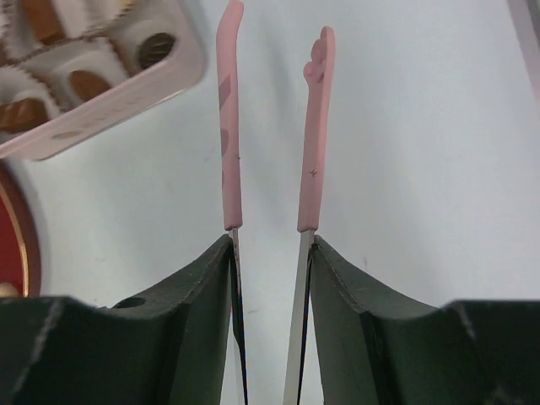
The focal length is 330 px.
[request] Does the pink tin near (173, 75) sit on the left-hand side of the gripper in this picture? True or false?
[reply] True.
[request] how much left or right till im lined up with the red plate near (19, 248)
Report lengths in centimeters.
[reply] 22.0 centimeters to the left.
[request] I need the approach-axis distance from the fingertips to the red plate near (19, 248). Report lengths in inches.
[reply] ~2.7 inches.
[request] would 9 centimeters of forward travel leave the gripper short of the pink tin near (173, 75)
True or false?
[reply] True.
